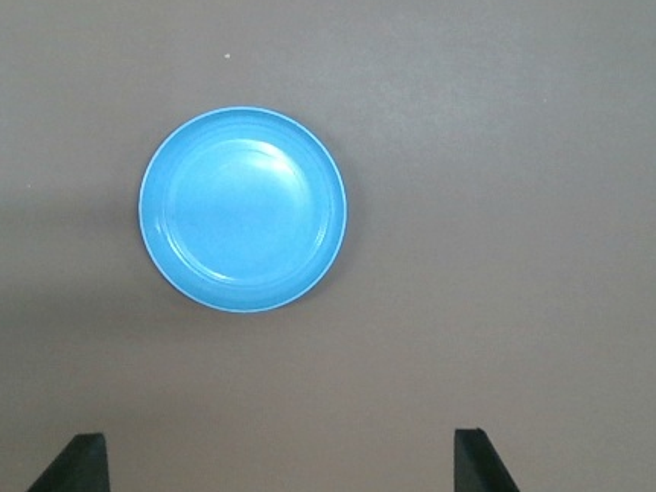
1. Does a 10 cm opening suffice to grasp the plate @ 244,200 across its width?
nope
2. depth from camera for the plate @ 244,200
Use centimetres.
56.9 cm or so.
